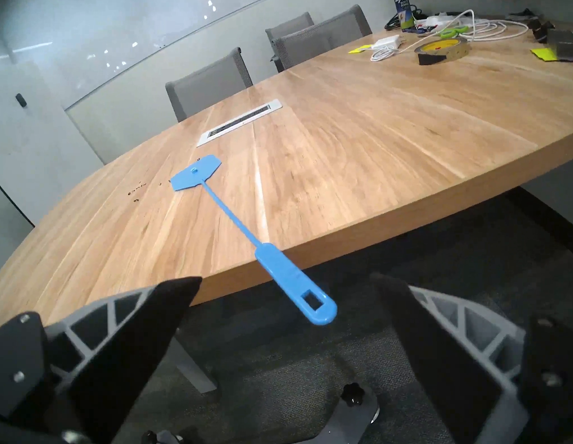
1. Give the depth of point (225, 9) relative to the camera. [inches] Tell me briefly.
It's about 92.5 inches away.
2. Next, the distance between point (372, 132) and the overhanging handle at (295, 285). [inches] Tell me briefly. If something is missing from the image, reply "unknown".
Close to 10.4 inches.
